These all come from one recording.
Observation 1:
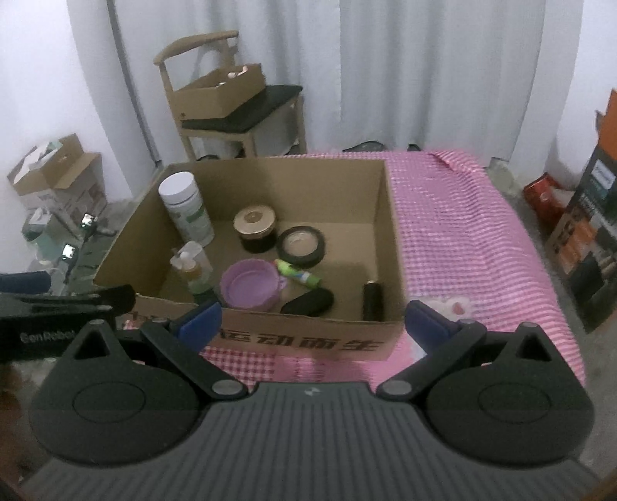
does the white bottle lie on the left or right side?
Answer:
left
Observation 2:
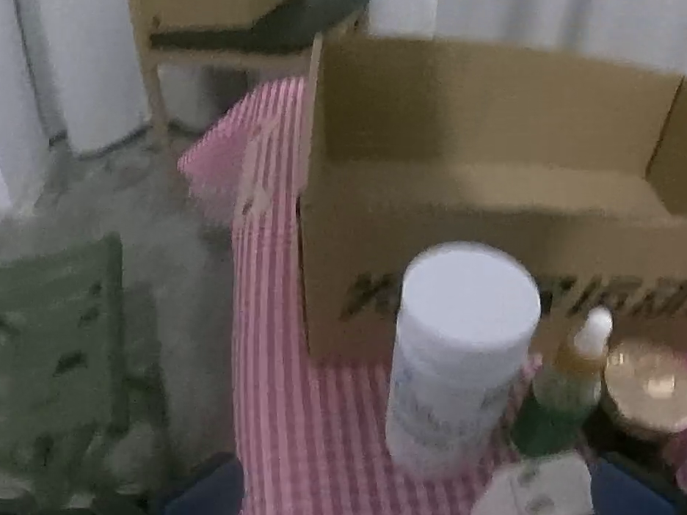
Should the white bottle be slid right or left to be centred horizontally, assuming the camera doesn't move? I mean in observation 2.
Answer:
left
